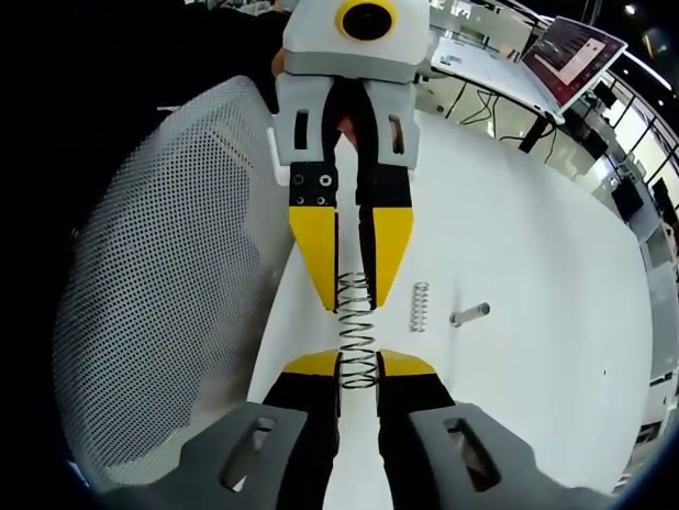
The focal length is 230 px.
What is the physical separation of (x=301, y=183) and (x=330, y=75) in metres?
0.068

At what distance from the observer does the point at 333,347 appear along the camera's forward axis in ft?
0.701

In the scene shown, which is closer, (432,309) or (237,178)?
(237,178)

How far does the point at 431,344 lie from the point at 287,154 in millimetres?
216

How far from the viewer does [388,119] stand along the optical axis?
0.111 meters

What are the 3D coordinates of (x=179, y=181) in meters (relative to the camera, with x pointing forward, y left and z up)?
(0.152, 0.132, 0.059)

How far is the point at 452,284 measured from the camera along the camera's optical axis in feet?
0.803

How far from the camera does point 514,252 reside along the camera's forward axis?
0.873ft

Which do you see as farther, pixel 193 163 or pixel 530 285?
pixel 530 285

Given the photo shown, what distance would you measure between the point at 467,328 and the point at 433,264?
0.278 feet

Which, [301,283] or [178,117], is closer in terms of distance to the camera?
[178,117]

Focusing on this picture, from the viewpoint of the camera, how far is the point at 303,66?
9.4 cm

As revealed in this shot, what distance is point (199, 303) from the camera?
0.597ft

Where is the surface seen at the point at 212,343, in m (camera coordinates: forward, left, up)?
(0.193, 0.126, -0.087)

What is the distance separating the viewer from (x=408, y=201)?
0.111 m

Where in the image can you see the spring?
(355,333)

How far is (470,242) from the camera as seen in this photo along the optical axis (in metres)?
0.270
